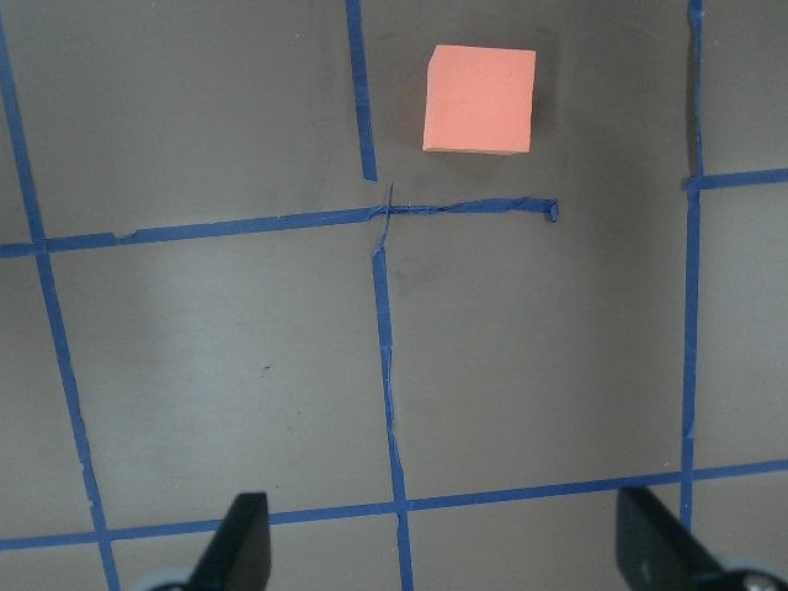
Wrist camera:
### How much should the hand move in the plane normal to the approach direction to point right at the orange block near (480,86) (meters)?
0.037 meters to the right, 0.164 meters up

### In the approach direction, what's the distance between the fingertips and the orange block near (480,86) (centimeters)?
20.1 centimeters

